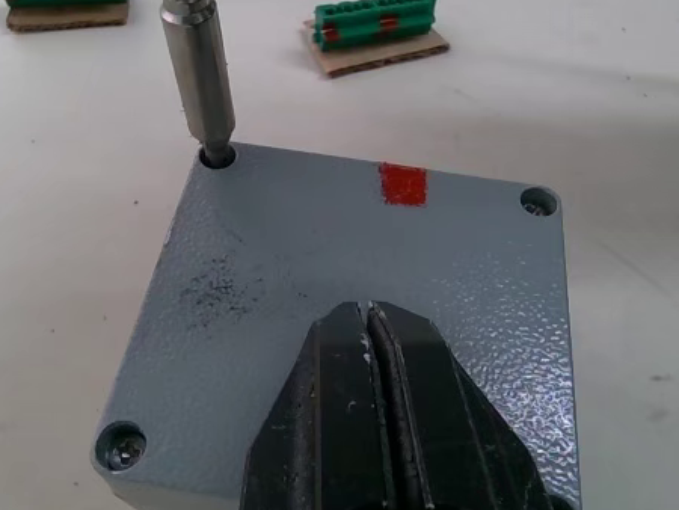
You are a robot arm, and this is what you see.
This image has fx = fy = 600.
The lid @ [338, 291]: less than 30 centimetres from camera? Yes
Say the depth of the spot at [62, 35]. Use centimeters. Leave out the unit. 22.6
In terms of distance from the camera, does the spot at [521, 350] exceed the spot at [307, 44]? No
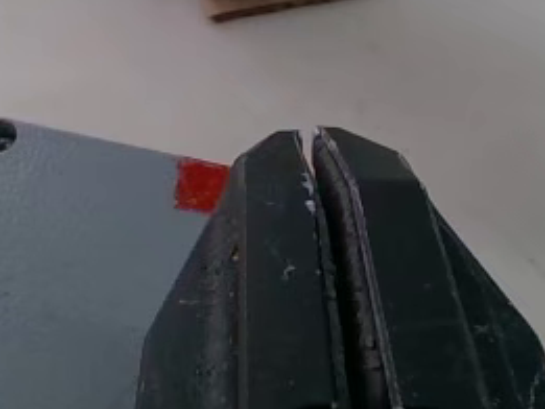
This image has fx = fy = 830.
The grey lid @ [11, 311]: less than 20 centimetres from camera? Yes
Say the depth of the spot at [209, 134]. Use centimeters. Leave out the unit. 22.3
In terms of distance from the camera, does the spot at [199, 353] exceed the spot at [339, 88]? No
